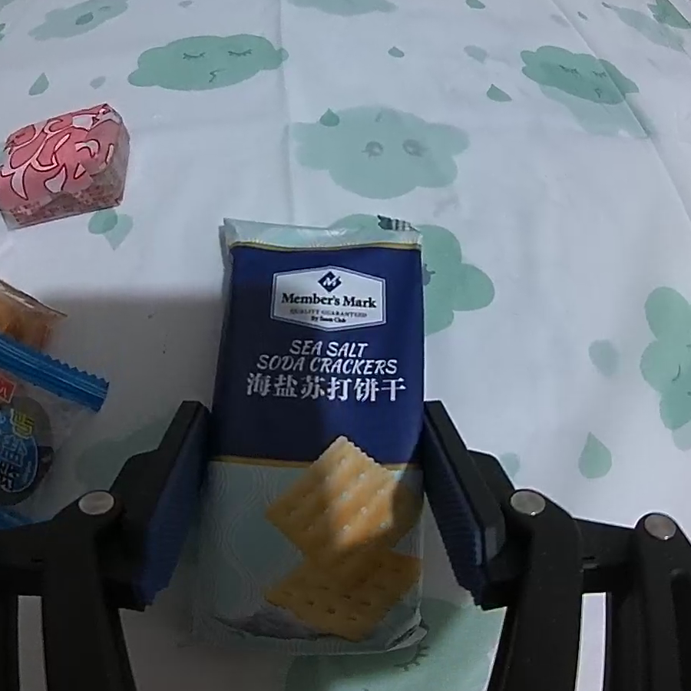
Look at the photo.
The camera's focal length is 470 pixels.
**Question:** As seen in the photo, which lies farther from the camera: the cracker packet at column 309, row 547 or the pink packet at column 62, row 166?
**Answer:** pink packet

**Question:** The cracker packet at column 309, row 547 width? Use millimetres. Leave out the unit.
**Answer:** 48

